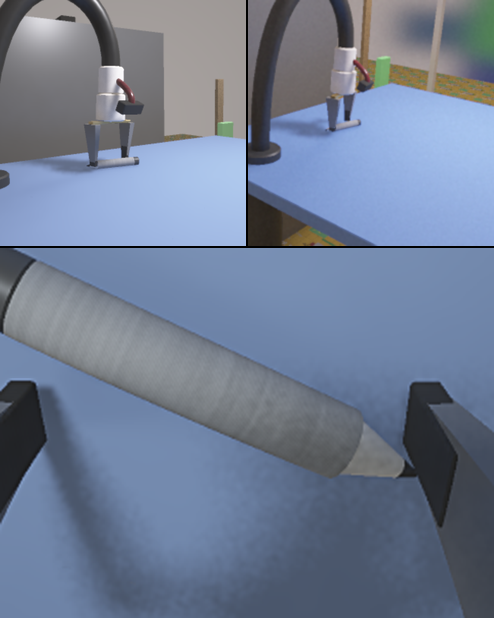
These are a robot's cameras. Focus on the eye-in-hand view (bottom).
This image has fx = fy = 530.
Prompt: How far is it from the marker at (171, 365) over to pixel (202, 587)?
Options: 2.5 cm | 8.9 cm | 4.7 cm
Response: 8.9 cm

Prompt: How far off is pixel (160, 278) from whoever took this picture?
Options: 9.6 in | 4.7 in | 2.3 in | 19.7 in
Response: 4.7 in

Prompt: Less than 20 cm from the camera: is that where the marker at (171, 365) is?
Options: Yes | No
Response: Yes

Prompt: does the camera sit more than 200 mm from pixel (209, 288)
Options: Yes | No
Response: No

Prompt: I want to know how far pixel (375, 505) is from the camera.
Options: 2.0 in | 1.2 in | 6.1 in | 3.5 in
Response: 6.1 in

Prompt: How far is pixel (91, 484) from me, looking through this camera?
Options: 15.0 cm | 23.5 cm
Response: 15.0 cm

